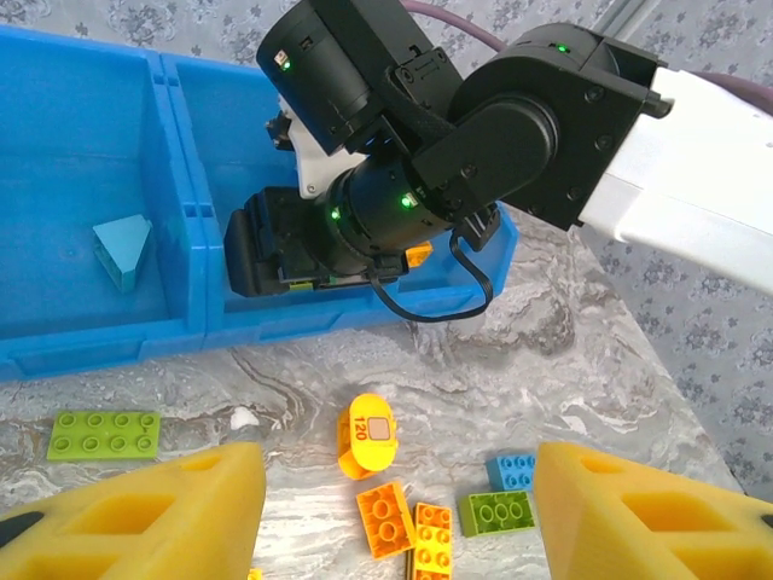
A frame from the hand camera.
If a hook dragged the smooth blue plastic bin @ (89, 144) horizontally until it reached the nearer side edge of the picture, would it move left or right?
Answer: Left
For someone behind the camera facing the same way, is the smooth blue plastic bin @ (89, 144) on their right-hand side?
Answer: No
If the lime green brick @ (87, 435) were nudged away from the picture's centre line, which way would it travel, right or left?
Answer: Left
